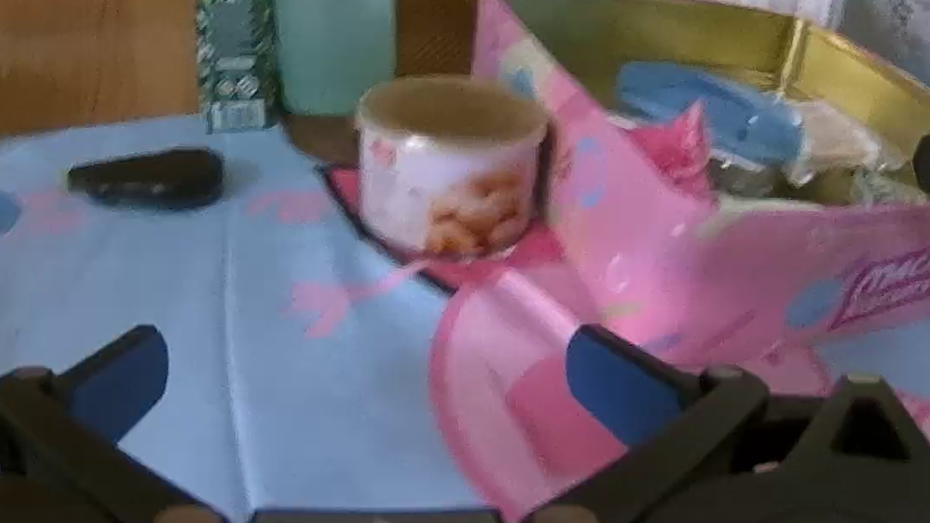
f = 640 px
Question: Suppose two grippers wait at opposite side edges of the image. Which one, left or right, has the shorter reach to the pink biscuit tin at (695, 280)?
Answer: right

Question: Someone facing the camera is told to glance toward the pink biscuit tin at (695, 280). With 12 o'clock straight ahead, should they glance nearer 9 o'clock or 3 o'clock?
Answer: 9 o'clock

